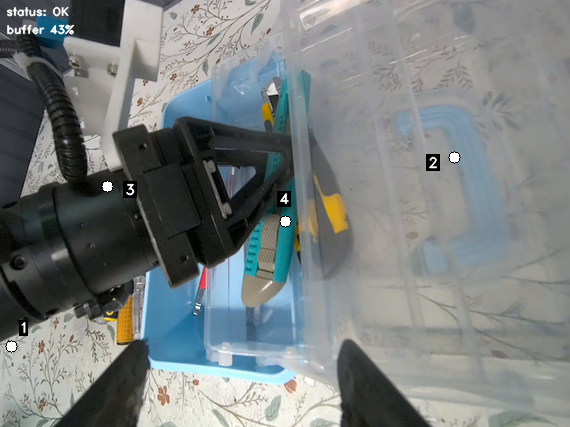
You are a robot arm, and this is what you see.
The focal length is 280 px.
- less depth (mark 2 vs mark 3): mark 3
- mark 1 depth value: 442 mm
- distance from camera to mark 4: 194 mm
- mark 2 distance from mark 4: 157 mm
